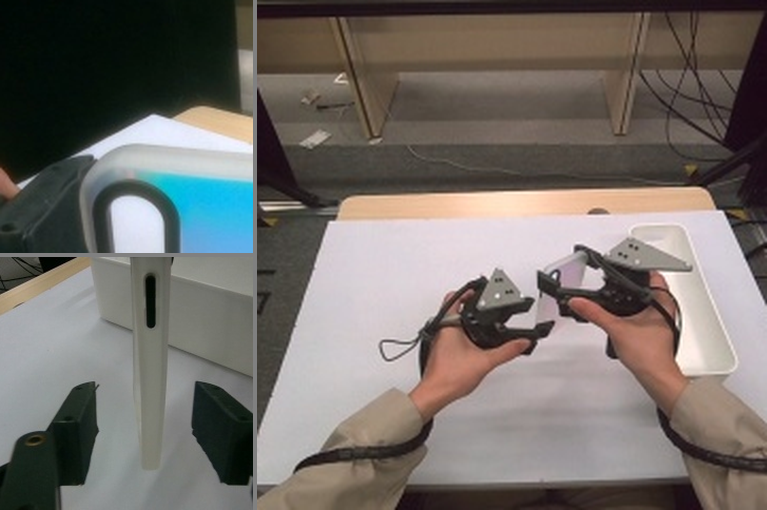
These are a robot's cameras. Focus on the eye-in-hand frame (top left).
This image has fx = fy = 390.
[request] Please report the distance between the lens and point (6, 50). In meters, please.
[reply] 1.105 m.
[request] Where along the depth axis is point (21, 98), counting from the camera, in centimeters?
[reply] 114.7 cm.
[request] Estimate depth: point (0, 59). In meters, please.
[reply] 1.096 m.
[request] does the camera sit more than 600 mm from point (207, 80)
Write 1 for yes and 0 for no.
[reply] 1
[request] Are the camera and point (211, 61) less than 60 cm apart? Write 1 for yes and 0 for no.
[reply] 0
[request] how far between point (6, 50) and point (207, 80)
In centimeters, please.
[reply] 74.5 cm.
